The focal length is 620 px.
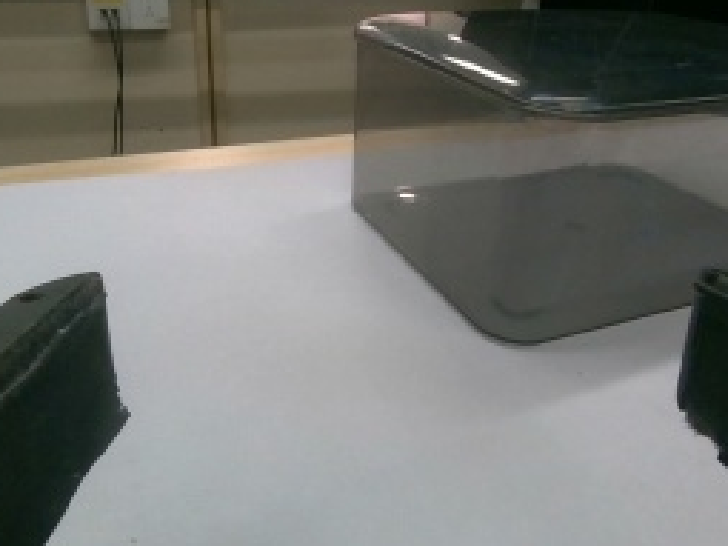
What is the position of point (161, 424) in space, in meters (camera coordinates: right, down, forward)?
(-0.069, 0.051, 0.208)

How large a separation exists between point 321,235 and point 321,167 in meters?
0.096

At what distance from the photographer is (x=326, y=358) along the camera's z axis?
243mm

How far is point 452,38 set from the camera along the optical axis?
282 mm

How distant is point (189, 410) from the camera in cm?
21.5

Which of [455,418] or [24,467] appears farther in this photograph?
[455,418]

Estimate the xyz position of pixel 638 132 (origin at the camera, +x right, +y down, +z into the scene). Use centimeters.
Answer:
(9.6, -4.9, 22.1)

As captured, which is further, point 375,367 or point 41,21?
point 41,21

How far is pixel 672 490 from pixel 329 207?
0.227 meters

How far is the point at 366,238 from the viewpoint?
331 mm

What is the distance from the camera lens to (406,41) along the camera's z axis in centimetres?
27.7

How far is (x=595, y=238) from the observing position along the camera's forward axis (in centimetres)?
24.1

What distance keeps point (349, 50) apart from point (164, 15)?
1.585 feet

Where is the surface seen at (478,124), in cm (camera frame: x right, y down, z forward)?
(4.3, -5.7, 23.8)

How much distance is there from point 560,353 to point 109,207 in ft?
0.823

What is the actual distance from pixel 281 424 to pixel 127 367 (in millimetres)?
66

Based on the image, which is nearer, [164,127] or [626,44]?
[626,44]

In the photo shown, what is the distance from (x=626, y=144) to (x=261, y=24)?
1387mm

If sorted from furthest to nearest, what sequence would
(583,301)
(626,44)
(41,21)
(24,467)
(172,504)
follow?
(41,21)
(626,44)
(583,301)
(172,504)
(24,467)

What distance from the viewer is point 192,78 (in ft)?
4.678

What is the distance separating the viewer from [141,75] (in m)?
1.360

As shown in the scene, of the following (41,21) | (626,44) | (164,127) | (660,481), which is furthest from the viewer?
(164,127)

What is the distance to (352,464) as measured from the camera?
20.0cm
